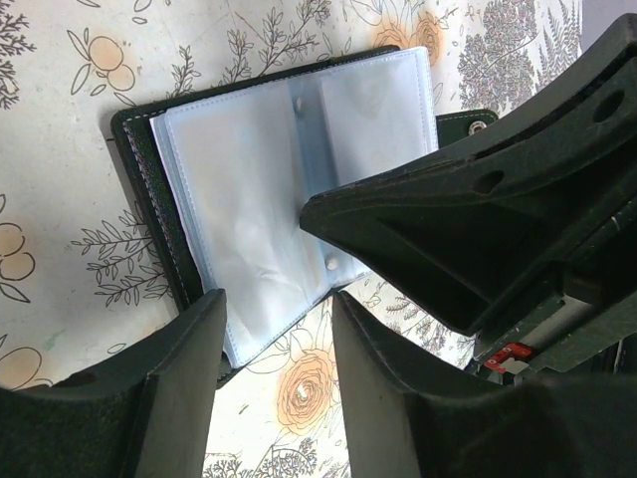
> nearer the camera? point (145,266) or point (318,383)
point (145,266)
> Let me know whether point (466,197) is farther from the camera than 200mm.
no
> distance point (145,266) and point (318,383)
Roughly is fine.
112mm
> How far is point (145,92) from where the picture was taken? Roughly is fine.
133mm
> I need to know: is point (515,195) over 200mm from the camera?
no
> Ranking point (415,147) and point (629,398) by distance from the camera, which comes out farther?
point (415,147)
